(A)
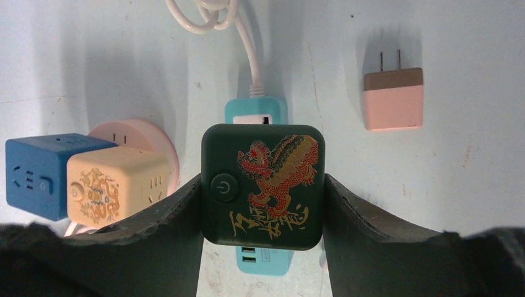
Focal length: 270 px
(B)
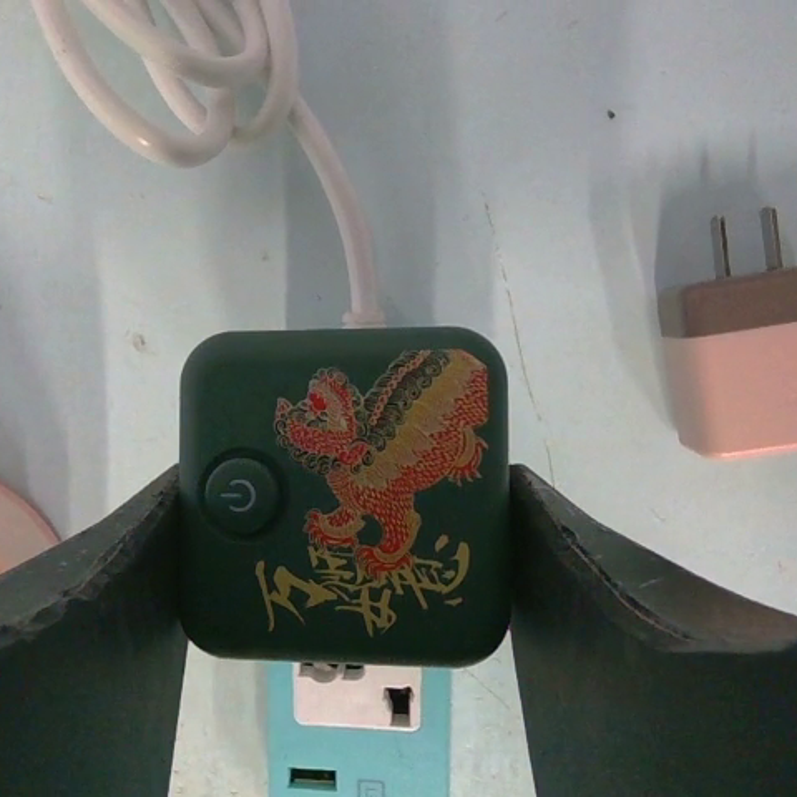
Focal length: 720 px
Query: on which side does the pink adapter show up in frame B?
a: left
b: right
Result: b
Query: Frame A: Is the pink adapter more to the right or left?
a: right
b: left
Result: b
